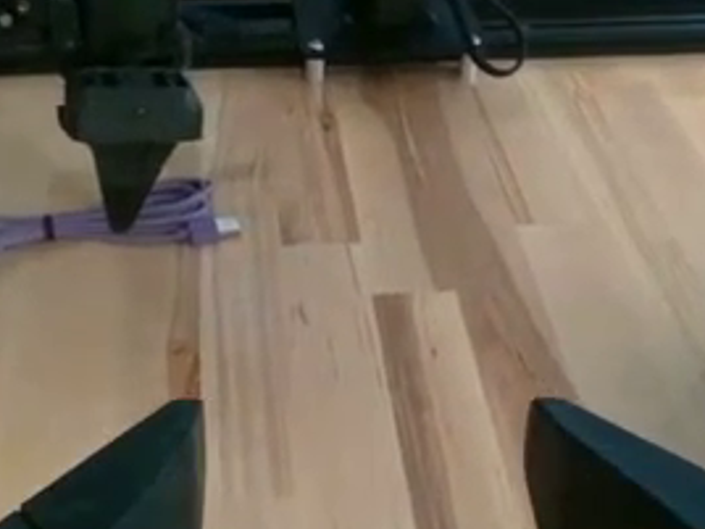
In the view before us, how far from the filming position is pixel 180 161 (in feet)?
1.653

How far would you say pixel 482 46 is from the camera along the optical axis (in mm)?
586

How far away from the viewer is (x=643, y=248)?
1.552 ft

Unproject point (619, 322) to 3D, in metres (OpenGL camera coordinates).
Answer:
(0.132, -0.029, -0.432)

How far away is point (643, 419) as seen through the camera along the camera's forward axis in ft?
1.280

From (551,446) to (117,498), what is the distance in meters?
0.049

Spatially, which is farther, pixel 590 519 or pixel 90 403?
pixel 90 403

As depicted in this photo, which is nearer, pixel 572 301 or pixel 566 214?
pixel 572 301

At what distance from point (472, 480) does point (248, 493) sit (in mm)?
94

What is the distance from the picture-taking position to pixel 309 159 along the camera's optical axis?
51.2cm

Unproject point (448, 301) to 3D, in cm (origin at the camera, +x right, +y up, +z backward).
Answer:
(4.8, -1.9, -43.5)

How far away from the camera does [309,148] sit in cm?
52.1

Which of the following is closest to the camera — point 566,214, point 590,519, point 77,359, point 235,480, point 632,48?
point 590,519

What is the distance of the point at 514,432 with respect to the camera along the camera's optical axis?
38.1 centimetres

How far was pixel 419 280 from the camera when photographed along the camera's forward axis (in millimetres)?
445

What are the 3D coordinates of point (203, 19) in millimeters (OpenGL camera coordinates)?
(-102, 167, -582)

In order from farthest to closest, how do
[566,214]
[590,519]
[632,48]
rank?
[632,48]
[566,214]
[590,519]

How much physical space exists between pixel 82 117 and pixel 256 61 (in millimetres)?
229

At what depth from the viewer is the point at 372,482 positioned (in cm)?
35.8

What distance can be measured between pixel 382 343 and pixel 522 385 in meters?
0.068

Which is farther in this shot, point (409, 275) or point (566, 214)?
point (566, 214)

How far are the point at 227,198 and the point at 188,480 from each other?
400 mm

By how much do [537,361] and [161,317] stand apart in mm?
183
